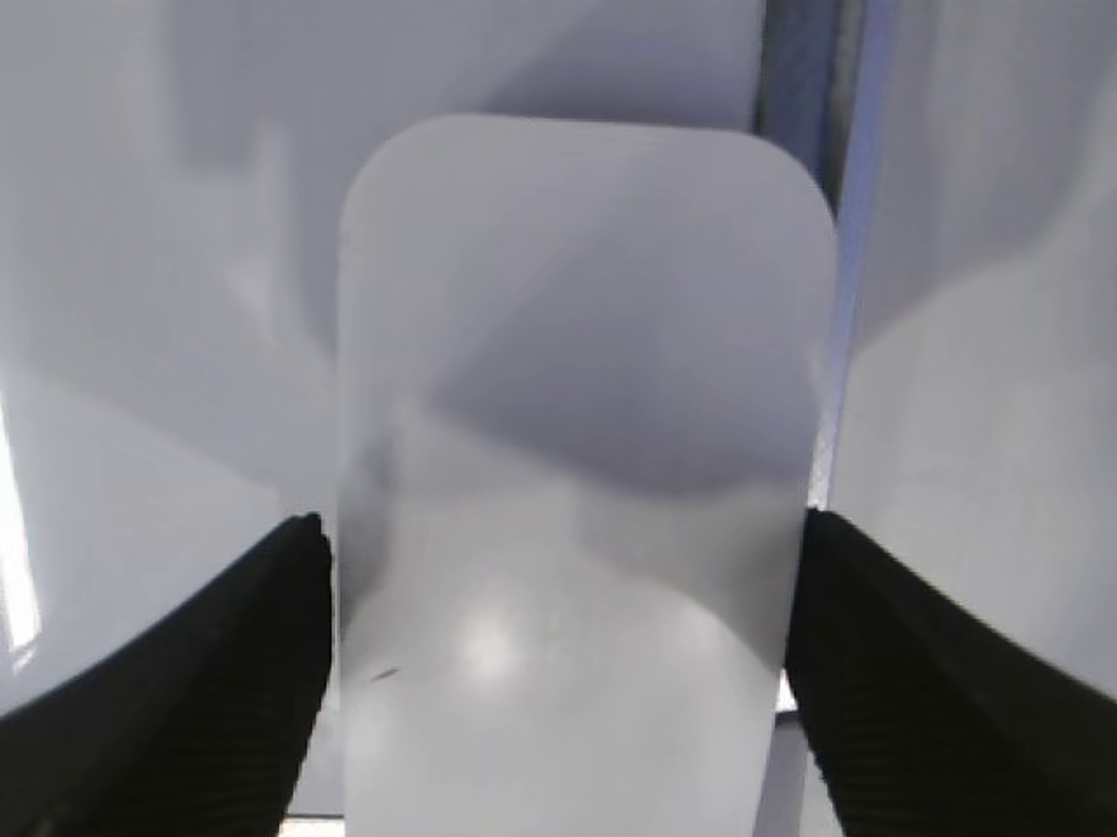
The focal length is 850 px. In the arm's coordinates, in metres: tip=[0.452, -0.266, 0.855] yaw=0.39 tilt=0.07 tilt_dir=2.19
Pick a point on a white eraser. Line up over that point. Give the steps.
White eraser: at (576, 435)
Spot straight below the gripper: (554, 566)
Offset right in the picture ≈ 0.002 m
Offset up in the picture ≈ 0.024 m
Picture right, in the arm's axes = (cos(yaw), sin(yaw)) = (cos(0.39), sin(0.39)) = (0.925, 0.380)
Picture up, in the arm's axes = (-sin(yaw), cos(yaw)) = (-0.380, 0.925)
Move = offset right * picture right + offset up * picture up = 0.002 * (0.925, 0.380) + 0.024 * (-0.380, 0.925) = (-0.007, 0.023) m
New position = tip + move = (0.452, -0.266) + (-0.007, 0.023) = (0.445, -0.243) m
Distance to move = sqrt((-0.007)^2 + 0.023^2) = 0.024 m
Lined up before the move (within 0.02 m)? 0.024 >= 0.02, so no
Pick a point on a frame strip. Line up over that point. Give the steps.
Frame strip: at (812, 107)
Spot straight below the gripper: (554, 566)
Offset right in the picture ≈ 0.038 m
Offset up in the picture ≈ 0.061 m
Picture right, in the arm's axes = (cos(yaw), sin(yaw)) = (cos(0.39), sin(0.39)) = (0.925, 0.380)
Picture up, in the arm's axes = (-sin(yaw), cos(yaw)) = (-0.380, 0.925)
Move = offset right * picture right + offset up * picture up = 0.038 * (0.925, 0.380) + 0.061 * (-0.380, 0.925) = (0.012, 0.071) m
New position = tip + move = (0.452, -0.266) + (0.012, 0.071) = (0.464, -0.195) m
Distance to move = sqrt(0.012^2 + 0.071^2) = 0.072 m
Lined up before the move (within 0.02 m)? 0.072 >= 0.02, so no
